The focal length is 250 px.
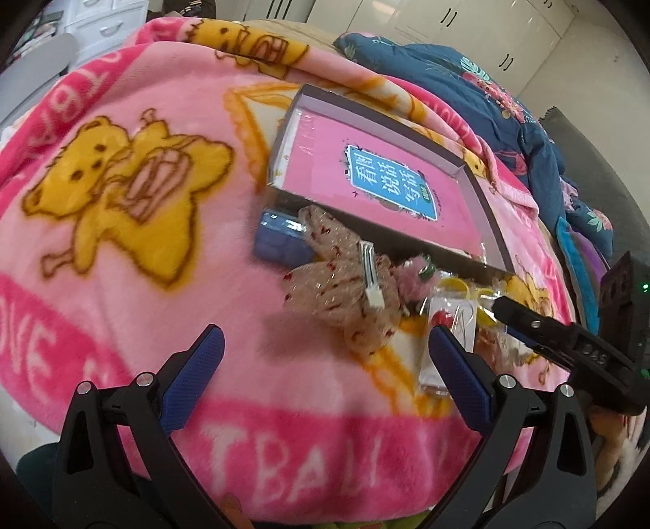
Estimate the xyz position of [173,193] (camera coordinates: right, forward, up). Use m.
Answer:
(-0.118, 0.165, 0.052)

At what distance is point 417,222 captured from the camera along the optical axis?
0.268m

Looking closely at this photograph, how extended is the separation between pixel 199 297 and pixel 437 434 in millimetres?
205

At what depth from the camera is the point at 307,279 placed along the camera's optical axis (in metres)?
0.126

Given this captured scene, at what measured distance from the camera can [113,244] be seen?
4.72 inches

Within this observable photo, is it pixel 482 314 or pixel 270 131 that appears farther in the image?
pixel 270 131

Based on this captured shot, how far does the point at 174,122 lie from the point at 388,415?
33.6 centimetres

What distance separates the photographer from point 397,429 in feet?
0.465

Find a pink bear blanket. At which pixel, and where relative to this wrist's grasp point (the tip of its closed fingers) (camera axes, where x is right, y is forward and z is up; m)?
[121, 227], offset (-0.139, -0.001, 0.057)

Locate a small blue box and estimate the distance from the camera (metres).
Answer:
[281, 239], 0.160 metres

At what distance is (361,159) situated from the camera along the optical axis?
0.288 meters

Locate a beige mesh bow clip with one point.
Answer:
[345,292]

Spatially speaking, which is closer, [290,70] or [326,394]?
[326,394]

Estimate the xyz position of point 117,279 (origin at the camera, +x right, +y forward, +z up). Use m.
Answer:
(-0.125, 0.112, -0.012)

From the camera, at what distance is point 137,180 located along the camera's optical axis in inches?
6.15

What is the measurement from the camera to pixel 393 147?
34.7cm

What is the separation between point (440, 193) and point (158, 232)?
1.155 feet

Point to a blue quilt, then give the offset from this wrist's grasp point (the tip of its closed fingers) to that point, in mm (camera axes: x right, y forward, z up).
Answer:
[466,88], offset (371, 330, 478)

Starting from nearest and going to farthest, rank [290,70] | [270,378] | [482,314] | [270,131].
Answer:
1. [270,378]
2. [482,314]
3. [270,131]
4. [290,70]

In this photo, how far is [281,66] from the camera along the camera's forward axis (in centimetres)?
33.6

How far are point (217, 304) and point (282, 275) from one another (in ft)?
0.165
